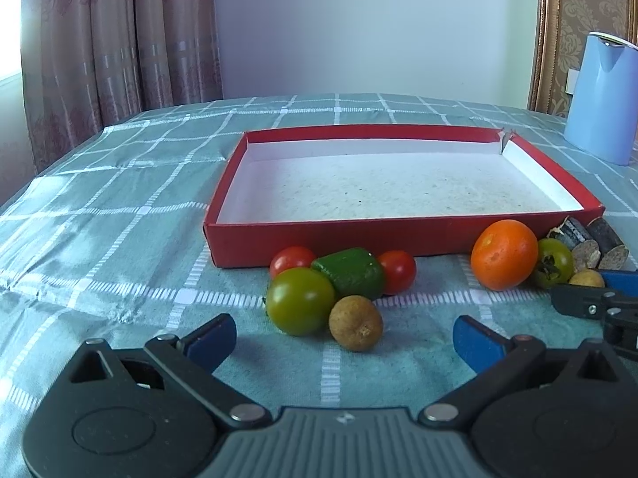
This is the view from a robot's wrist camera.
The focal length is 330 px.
**Once the photo is flipped top to bottom, which side of the frame holds the cloth @ 104,252, right or left?**
left

**Sliding the orange fruit @ 505,252 away from the small round brown fruit @ 355,320? Push it right or left, as the camera sees it?**
right

**Suppose the orange fruit @ 505,252 gets flicked horizontally so it crosses the whole picture before leaving. Does it go left or right?**
left

